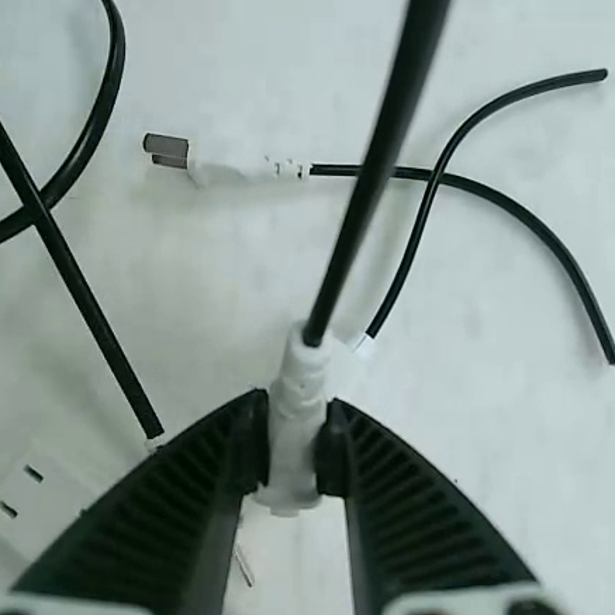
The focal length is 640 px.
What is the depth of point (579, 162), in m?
0.213
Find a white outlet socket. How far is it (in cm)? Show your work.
Position in the image: (40, 498)
Endpoints: (0, 540), (67, 468)
Span in pixels = √((67 − 0)² + (540 − 468)²) = 98 px
Physical span ≈ 3.1 cm
Depth = focal length × physical span ÷ span in pixels = 640 × 3.1 ÷ 98 = 20.2 cm
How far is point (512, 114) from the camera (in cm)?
21.9
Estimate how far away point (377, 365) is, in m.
0.206
